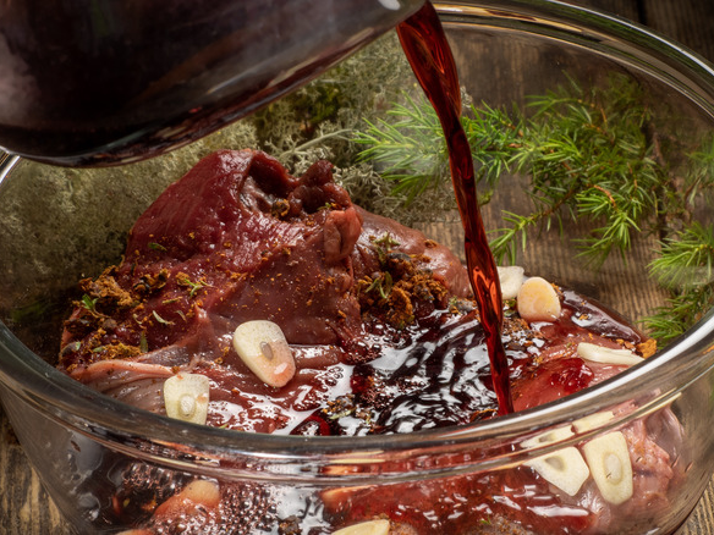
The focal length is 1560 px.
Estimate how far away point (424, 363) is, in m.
0.54
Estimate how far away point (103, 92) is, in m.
0.38
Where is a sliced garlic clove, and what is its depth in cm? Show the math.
Pixel: (610, 467)
Edge pixels: (603, 435), (620, 502)
Size in the image = √((620 − 603)² + (502 − 435)²) = 69 px
Actual size ≈ 2.0 cm
Distance from the camera = focal length × actual size / size in the image = 1560 × 2.0 / 69 = 45.2 cm
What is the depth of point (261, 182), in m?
0.57
